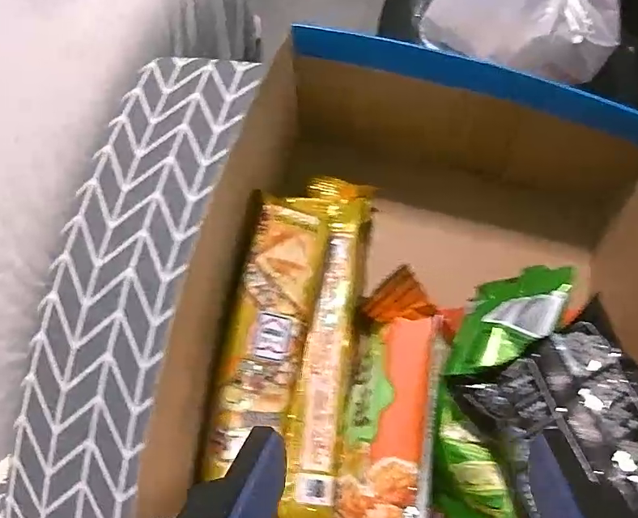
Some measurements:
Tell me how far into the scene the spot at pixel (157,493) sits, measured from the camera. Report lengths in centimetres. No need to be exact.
18 centimetres
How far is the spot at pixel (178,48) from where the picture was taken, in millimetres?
823 millimetres
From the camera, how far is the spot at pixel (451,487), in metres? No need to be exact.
0.21 metres
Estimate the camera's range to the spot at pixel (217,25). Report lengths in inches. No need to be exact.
37 inches
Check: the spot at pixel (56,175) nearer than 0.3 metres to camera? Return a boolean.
False
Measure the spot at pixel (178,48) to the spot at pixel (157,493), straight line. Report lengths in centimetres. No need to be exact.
82 centimetres
